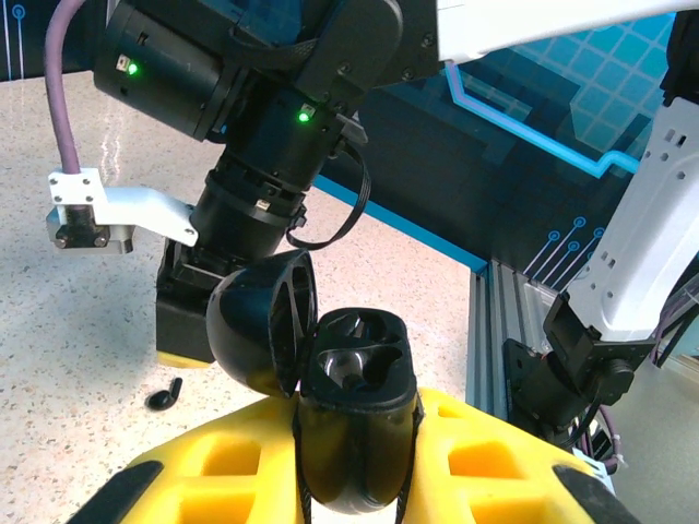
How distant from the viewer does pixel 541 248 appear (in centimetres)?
70.9

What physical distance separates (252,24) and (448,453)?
0.23 meters

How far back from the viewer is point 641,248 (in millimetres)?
320

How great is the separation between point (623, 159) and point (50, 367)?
2.387 ft

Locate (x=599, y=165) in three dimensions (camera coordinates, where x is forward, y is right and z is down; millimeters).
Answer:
(629, 372, -143)

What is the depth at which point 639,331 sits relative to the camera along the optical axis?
1.188 ft

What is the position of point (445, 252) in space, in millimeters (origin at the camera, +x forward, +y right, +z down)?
(717, 161, -15)

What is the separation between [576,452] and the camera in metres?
0.45

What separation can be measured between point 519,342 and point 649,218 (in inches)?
11.76

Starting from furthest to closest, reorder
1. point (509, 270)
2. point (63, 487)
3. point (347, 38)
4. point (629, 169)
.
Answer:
point (509, 270) > point (629, 169) > point (63, 487) > point (347, 38)

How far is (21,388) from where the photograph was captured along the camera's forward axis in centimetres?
28.7

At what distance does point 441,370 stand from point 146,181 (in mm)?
418

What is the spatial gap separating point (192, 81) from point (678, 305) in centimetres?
76.2

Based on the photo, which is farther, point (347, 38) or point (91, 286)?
point (91, 286)

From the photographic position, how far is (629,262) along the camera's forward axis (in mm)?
330

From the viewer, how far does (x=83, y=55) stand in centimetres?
67.1

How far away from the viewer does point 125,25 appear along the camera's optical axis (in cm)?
19.4

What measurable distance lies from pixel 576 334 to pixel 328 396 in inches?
15.32

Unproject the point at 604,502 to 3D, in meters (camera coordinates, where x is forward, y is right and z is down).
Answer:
(0.054, 0.033, 0.031)

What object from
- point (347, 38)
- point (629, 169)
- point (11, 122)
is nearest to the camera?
point (347, 38)

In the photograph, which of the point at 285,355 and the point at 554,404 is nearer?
the point at 285,355

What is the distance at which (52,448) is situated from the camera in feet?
0.88
